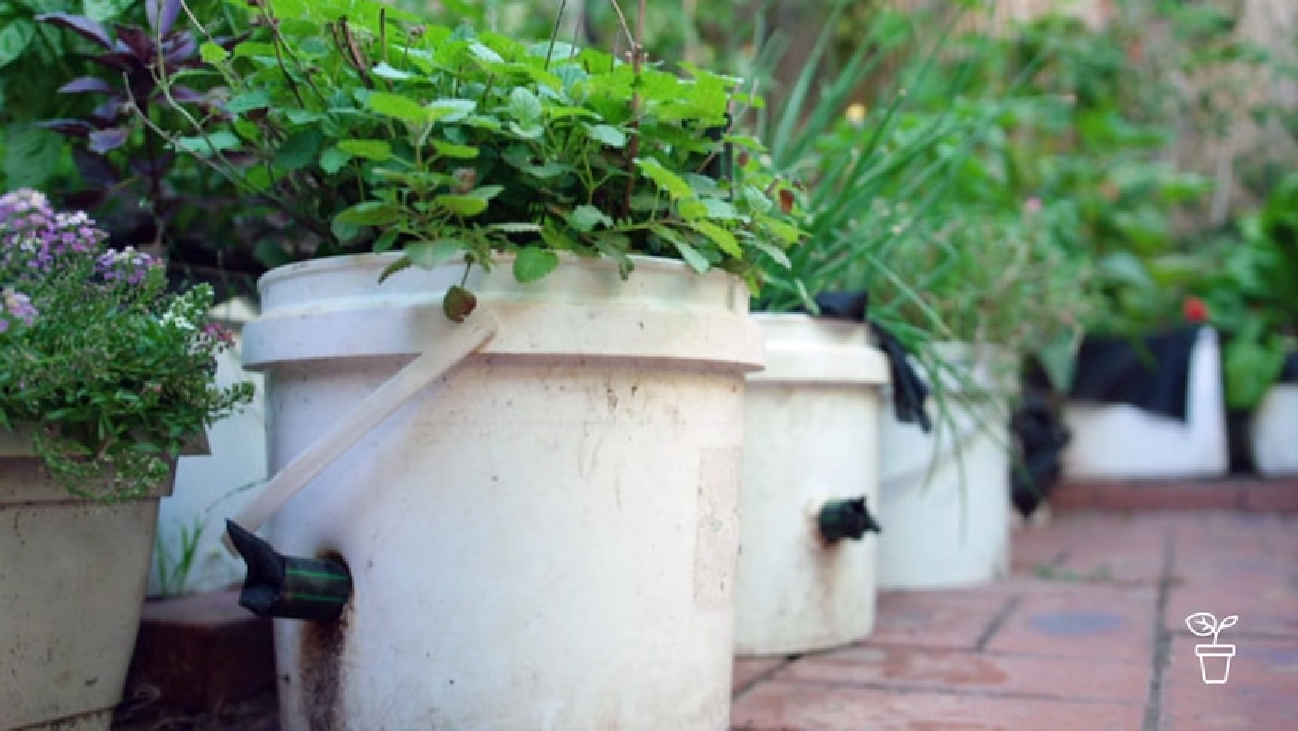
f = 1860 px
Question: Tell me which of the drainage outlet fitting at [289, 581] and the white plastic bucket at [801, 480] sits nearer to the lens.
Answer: the drainage outlet fitting

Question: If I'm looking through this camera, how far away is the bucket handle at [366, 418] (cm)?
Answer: 98.9 centimeters

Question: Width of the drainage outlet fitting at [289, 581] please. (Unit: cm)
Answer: 3.4 centimeters

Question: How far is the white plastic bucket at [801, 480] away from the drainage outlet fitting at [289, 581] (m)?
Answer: 0.441 meters

